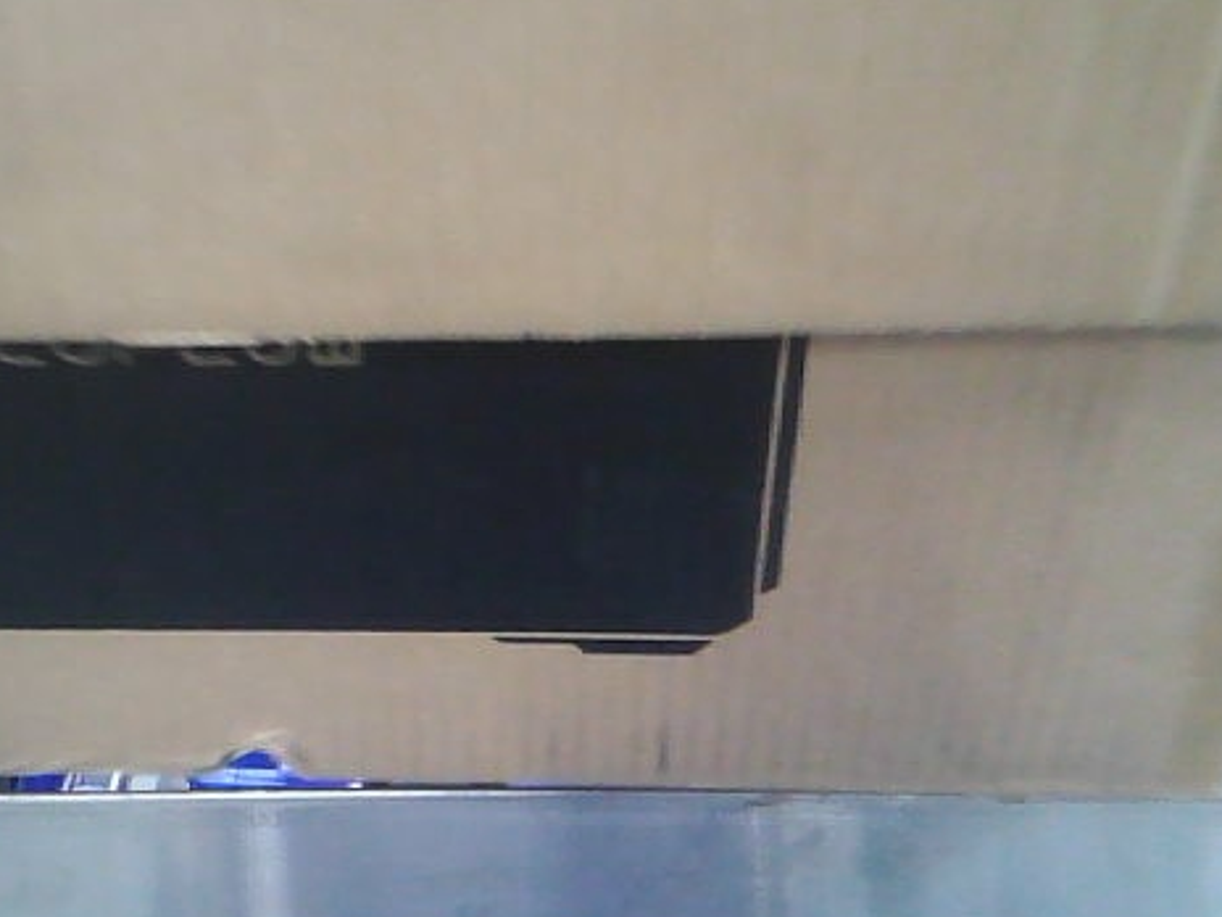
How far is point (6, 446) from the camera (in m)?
0.254
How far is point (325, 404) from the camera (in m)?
0.248
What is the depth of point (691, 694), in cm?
27.8
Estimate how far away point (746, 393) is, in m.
0.242
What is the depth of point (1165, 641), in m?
0.268
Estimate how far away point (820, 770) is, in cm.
28.9
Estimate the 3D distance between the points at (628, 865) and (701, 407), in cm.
13.3
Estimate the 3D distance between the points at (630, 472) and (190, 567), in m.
0.092
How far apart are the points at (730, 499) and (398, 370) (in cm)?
7.0
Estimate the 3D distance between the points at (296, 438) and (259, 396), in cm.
1.1
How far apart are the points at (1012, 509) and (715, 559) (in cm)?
5.8
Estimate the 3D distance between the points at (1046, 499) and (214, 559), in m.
0.166
